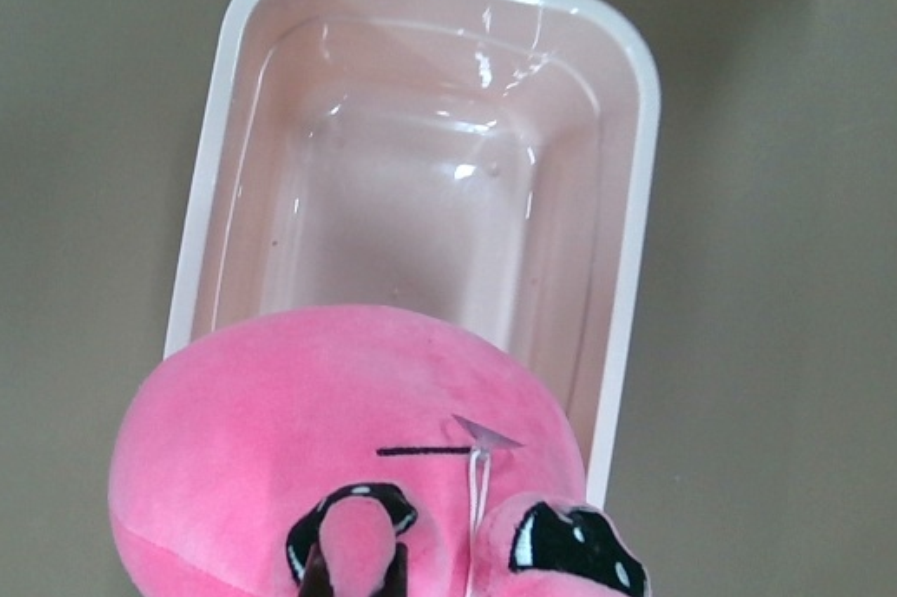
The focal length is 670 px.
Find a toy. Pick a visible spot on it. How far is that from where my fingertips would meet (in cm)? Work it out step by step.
Where the fingertips would meet: pixel (358, 580), depth ≈ 16.4 cm
Toy: pixel (351, 429), depth ≈ 19.7 cm
Forward = object depth − fingertip depth = 19.7 − 16.4 = 3.3 cm
Right of the fingertips ≈ -0.4 cm
Down from the fingertips ≈ -3.2 cm
Total distance = √(forward² + right² + down²) = √(3.3² + (-0.4)² + (-3.2)²) = 4.6 cm
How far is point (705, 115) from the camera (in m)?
0.500
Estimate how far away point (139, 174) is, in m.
0.469
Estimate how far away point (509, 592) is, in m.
0.161
